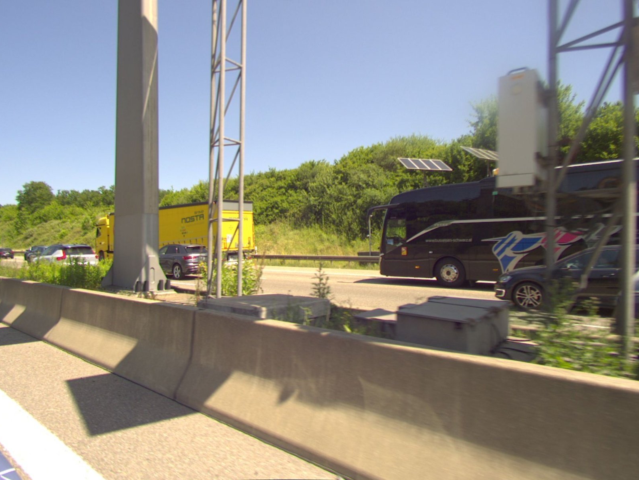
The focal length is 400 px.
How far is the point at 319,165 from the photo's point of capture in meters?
35.6

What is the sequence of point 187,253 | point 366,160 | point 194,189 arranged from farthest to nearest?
1. point 194,189
2. point 366,160
3. point 187,253

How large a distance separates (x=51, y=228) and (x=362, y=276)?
258 feet

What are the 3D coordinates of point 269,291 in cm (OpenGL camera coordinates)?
(-166, -165, -1301)

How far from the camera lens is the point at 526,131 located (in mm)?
2773

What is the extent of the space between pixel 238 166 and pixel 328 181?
30.0 m

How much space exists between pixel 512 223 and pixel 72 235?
66901 millimetres

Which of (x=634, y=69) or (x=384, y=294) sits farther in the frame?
(x=384, y=294)

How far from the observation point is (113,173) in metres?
6.58

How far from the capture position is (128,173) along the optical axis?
6.27m

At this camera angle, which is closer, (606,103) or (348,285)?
(606,103)

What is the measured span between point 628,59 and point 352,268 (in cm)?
2116

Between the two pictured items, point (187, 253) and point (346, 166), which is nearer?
point (187, 253)

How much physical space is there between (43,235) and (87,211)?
36.8 ft

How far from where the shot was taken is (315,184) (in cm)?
3686

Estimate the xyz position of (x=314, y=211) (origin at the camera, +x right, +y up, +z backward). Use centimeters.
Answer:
(-48, 240, -3467)

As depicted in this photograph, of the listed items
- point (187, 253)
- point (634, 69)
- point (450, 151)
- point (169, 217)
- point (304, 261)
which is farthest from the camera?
point (450, 151)

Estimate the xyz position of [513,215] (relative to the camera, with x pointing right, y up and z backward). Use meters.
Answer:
(5.93, 0.73, -12.74)

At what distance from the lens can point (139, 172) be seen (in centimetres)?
617

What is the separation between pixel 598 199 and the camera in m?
2.76

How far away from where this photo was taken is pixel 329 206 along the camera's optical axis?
33.4 m

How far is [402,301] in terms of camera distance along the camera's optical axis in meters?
10.8

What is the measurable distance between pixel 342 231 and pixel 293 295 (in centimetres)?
1869
